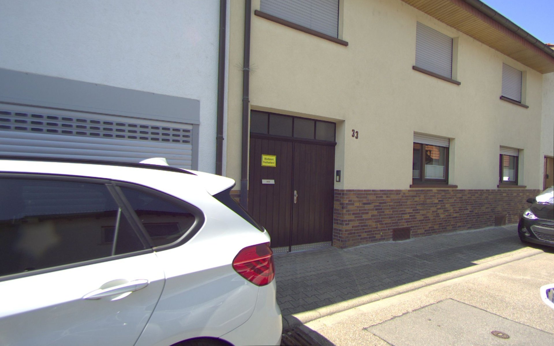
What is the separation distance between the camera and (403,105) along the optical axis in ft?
22.5

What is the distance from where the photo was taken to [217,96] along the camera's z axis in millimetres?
4346

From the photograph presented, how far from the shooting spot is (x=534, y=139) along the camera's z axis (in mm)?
10910

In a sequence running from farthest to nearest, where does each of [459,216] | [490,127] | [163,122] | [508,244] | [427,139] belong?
[490,127]
[459,216]
[427,139]
[508,244]
[163,122]

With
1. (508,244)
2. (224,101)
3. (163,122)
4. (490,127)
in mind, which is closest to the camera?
(163,122)

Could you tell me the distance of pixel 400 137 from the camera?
6792 mm

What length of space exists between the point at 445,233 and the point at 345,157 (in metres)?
3.92

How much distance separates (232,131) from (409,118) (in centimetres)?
461

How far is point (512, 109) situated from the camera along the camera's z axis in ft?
32.3

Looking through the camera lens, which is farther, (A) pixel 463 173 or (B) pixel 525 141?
(B) pixel 525 141

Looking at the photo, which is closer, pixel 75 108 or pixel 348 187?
pixel 75 108

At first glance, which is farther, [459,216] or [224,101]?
[459,216]

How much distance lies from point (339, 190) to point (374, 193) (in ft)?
3.34

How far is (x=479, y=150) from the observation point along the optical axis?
878 centimetres

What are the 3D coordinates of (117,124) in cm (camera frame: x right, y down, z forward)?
(-213, -64, 373)

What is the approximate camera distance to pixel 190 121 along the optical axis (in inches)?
166

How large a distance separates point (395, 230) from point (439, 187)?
201 cm

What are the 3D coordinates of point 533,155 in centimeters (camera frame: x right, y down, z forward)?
(984, -72, 1098)

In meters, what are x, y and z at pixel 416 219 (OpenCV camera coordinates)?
(3.48, 1.08, 7.20)

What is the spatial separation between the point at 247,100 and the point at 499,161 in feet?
34.8

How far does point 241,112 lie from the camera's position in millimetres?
4598

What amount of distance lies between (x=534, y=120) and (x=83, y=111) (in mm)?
14435

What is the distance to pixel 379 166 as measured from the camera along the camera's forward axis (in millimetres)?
6444
